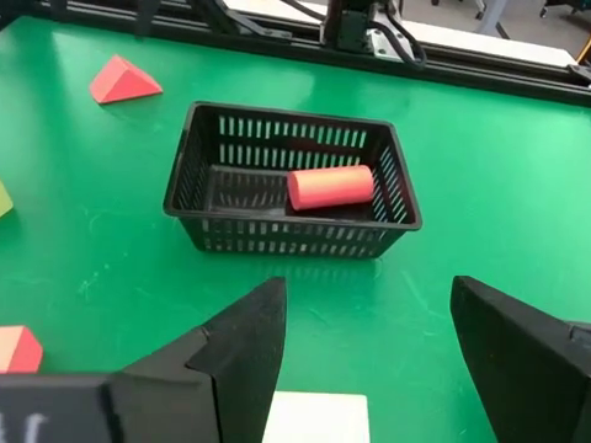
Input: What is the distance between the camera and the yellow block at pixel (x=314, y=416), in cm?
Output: Depth: 18 cm.
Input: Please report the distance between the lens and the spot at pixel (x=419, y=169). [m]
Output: Close to 0.35 m.
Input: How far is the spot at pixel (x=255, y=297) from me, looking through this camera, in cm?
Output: About 9 cm.
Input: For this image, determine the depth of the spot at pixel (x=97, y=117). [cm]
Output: 35 cm.
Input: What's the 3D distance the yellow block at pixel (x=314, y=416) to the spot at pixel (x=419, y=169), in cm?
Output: My estimate is 24 cm.
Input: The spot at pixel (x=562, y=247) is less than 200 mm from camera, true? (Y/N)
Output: N
